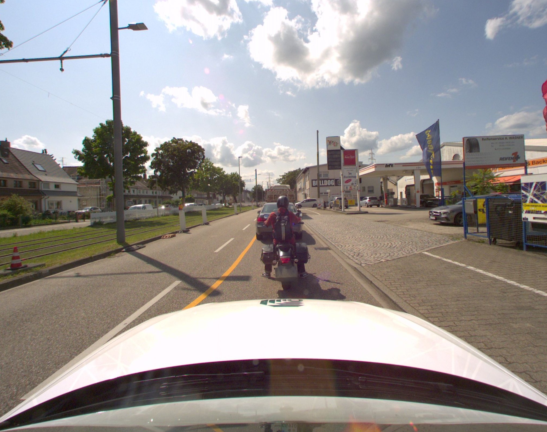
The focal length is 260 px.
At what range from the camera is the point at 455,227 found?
1116cm

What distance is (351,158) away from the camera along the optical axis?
25076 mm

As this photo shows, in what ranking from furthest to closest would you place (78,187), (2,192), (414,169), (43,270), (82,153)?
(78,187)
(2,192)
(414,169)
(82,153)
(43,270)

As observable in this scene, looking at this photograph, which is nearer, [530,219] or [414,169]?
[530,219]

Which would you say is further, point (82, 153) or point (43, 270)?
point (82, 153)

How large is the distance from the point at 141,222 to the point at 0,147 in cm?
2870

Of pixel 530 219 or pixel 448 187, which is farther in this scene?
pixel 448 187

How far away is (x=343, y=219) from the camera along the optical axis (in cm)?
1790

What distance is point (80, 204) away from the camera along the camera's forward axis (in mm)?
48815

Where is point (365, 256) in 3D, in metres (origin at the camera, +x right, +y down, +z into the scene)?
(2.42, 1.04, 6.90)

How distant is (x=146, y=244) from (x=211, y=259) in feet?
16.6

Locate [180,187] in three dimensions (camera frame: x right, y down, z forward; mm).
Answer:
(-15204, -4677, 42824)

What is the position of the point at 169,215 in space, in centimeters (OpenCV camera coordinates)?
(-1353, -10, 3433)

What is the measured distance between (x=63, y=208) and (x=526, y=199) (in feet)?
169

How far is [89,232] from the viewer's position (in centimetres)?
1727

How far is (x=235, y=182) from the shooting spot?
77.7 metres

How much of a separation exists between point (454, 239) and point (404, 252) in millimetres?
2542

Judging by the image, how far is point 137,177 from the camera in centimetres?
2749

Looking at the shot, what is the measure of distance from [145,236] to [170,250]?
4800 millimetres

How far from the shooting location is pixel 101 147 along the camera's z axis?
24533 mm

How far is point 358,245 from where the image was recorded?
27.1 ft

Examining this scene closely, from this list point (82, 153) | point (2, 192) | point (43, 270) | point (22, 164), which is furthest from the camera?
point (22, 164)

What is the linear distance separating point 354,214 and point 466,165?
1400cm
